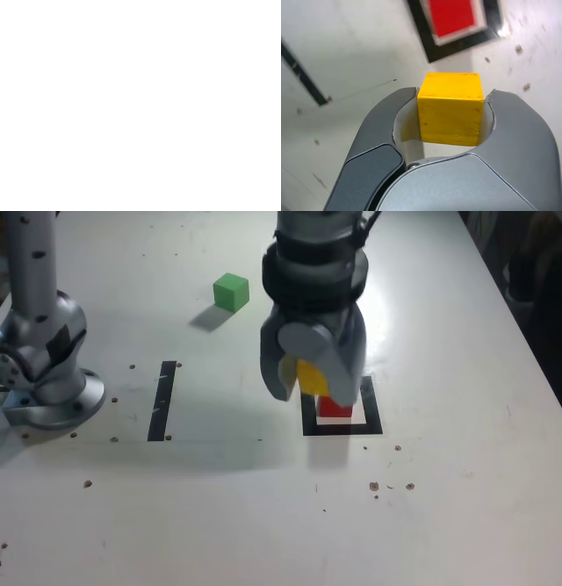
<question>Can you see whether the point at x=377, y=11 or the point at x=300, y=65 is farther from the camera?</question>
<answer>the point at x=300, y=65</answer>
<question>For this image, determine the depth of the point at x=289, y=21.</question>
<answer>about 21.3 cm</answer>
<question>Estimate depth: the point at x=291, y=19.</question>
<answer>about 21.2 cm</answer>
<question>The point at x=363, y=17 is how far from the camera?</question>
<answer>about 20.5 cm</answer>
